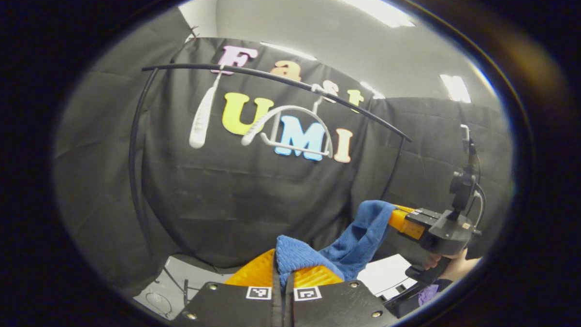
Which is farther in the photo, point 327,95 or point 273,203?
point 273,203

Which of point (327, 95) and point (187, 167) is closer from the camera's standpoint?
point (327, 95)

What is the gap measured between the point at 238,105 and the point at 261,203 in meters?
0.761

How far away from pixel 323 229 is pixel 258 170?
37.67 inches

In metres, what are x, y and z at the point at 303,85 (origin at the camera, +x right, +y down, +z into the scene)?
(0.033, -0.206, 0.318)

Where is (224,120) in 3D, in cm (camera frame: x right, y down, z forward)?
(-42.5, -31.9, 89.8)

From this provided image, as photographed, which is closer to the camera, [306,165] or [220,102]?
[220,102]

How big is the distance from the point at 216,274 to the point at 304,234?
869 millimetres

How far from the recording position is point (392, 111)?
111.2 centimetres

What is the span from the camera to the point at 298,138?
1096 millimetres

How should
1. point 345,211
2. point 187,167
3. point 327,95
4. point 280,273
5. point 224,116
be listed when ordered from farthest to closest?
point 345,211 > point 224,116 > point 187,167 > point 327,95 > point 280,273

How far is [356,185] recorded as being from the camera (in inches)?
49.29

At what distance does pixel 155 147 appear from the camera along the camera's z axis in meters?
0.647

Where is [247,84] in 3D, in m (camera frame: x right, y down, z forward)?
(-0.288, -0.619, 0.906)

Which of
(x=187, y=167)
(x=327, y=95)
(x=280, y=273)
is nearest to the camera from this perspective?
(x=280, y=273)

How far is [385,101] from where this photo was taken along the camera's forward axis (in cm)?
119.2

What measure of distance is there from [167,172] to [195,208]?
12.21 inches

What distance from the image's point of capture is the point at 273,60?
36.56 inches

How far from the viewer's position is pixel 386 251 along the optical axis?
825 mm

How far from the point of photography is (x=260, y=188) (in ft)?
3.240

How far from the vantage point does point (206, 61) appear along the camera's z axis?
2.386ft

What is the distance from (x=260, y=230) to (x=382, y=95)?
189.1cm

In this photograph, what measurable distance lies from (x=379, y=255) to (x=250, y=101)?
1.635 meters
